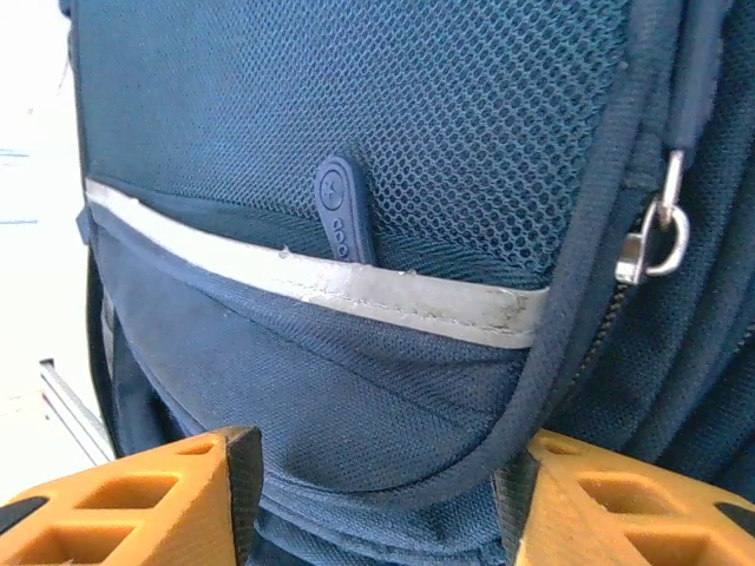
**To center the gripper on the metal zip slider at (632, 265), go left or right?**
Right

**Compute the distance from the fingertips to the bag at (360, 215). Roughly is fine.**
Approximately 0.05 meters

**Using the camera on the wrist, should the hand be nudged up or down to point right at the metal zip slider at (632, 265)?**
Up

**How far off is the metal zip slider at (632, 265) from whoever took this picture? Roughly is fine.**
Approximately 0.07 meters

